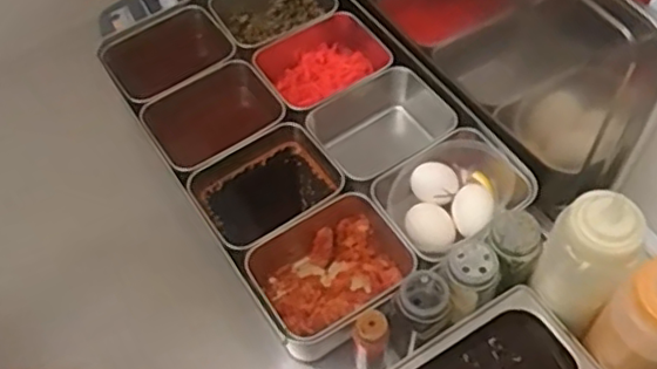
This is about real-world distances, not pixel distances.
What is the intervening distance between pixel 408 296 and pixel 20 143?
49.4cm

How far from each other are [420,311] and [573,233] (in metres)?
0.128

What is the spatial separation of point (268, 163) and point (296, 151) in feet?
0.103

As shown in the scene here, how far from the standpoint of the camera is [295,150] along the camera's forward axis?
73.6 centimetres

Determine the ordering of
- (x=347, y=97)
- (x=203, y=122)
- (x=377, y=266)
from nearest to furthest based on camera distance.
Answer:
(x=377, y=266) < (x=347, y=97) < (x=203, y=122)

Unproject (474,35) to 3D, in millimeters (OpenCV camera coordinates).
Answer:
(162, -165, 792)

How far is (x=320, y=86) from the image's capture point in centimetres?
79.4

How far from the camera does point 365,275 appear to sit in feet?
2.238

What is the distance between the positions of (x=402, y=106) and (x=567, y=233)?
309mm

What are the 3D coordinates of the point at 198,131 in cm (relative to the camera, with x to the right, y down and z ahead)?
(-15.5, -6.3, 85.2)

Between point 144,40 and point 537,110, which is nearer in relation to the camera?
point 537,110

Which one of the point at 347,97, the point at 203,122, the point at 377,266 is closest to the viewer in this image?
the point at 377,266

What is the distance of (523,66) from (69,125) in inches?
20.53

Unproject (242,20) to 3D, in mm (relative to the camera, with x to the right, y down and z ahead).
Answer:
(-105, -201, 864)

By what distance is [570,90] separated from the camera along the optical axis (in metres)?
0.741

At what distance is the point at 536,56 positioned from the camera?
821mm

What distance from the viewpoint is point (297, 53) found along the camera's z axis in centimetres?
81.1

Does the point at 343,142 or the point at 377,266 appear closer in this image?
the point at 377,266

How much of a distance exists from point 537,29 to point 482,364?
39.8 centimetres

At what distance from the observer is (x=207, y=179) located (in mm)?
711

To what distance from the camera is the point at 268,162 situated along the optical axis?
73.1 cm

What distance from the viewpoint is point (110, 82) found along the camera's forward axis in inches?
31.29

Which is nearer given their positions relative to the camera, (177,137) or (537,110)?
(537,110)
